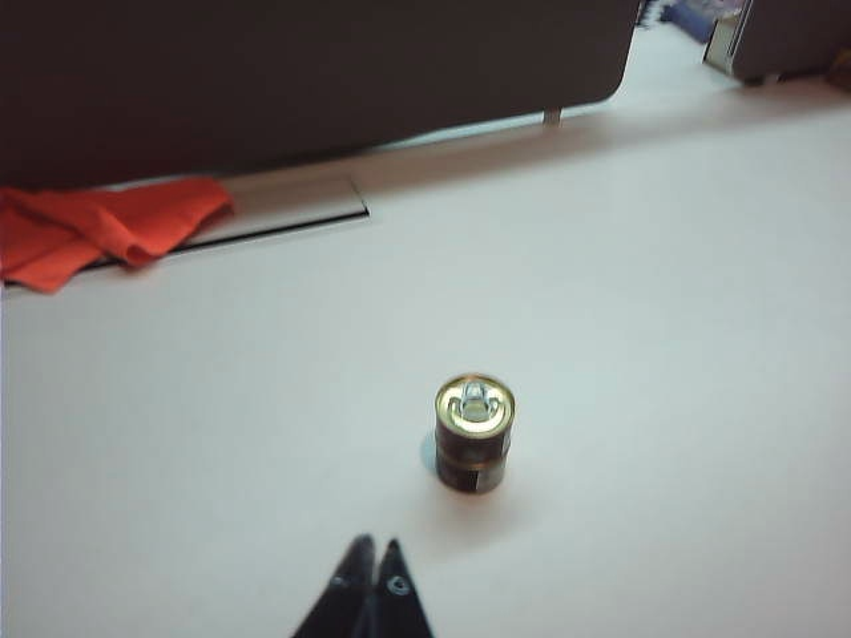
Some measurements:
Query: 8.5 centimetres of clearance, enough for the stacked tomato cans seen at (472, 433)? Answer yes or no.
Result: Yes.
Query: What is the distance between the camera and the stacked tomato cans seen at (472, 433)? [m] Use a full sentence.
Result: Looking through the camera, the stacked tomato cans seen at (472, 433) is about 0.390 metres away.
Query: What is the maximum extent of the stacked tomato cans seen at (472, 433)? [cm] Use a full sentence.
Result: Along its longest axis, the stacked tomato cans seen at (472, 433) measures 8.6 centimetres.
